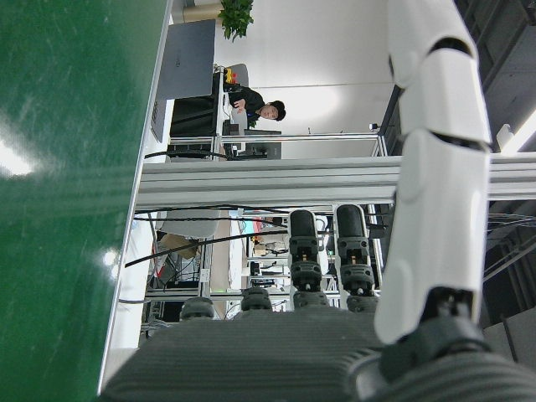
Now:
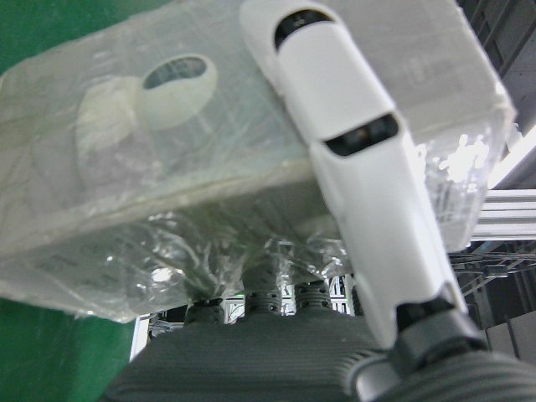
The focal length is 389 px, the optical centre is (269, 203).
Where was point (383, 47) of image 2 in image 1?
out of view
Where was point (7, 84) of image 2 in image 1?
out of view
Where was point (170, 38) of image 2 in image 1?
out of view
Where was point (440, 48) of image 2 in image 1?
out of view
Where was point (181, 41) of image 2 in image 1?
out of view
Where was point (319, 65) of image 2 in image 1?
out of view
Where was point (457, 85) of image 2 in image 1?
out of view
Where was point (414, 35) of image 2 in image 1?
out of view
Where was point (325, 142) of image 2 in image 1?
moved
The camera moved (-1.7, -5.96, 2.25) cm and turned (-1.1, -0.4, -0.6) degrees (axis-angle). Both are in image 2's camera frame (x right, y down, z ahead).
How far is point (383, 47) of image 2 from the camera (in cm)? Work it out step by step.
In image 1: out of view, so can't triangulate
Depth ≈ 10.3 cm
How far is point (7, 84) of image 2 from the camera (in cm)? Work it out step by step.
In image 1: out of view, so can't triangulate
Depth ≈ 13.7 cm
